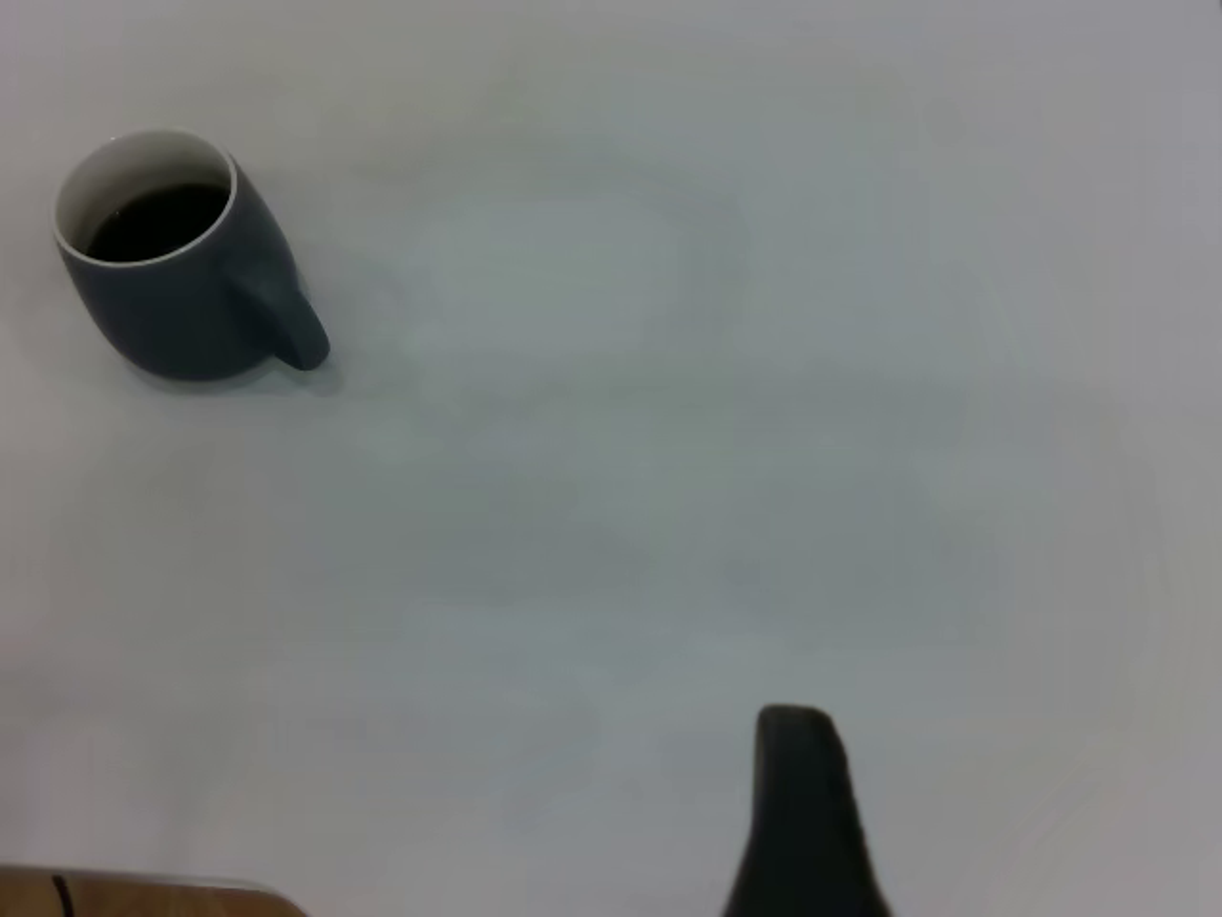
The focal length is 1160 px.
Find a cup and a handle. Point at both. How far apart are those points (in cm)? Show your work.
Cup: at (201, 310), depth ≈ 51.0 cm
Handle: at (273, 295), depth ≈ 51.6 cm
Offset in the image plane ≈ 3.1 cm
Depth offset = 51.6 − 51.0 = 0.6 cm
Straight-line distance = √(offset in the image plane² + depth offset²) = √(3.1² + 0.6²) = 3.2 cm
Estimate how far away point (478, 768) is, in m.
0.465
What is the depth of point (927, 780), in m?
0.461
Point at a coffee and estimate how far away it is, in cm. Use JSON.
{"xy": [149, 228], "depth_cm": 54.0}
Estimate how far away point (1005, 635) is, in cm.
49.0
